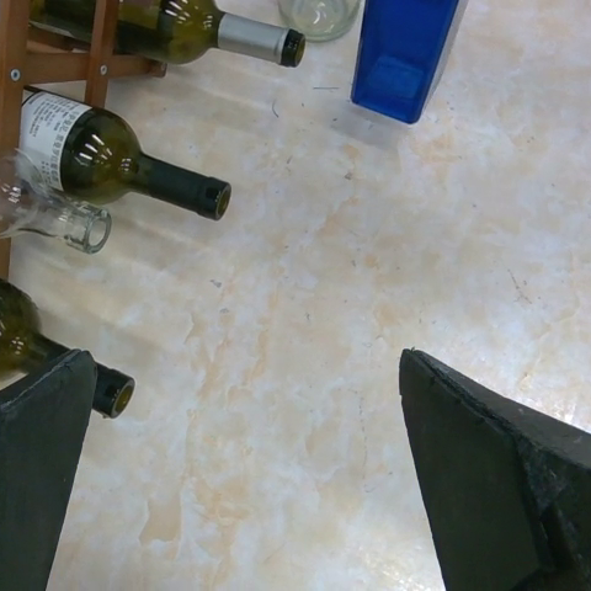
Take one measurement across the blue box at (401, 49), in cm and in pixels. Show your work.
Actual size ~ 6.5 cm
Endpoints: (360, 35), (445, 64)
Apparent size = sqrt((445 - 360)**2 + (64 - 35)**2) = 90 px
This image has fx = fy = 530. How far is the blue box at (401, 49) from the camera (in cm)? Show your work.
Depth = focal length * actual size / apparent size = 530 * 6.5 / 90 = 38.3 cm
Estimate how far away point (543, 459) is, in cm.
7.9
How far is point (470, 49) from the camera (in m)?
0.520
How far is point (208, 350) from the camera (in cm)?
43.1
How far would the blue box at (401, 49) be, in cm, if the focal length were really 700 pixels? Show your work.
Depth = focal length * actual size / apparent size = 700 * 6.5 / 90 = 50.6 cm
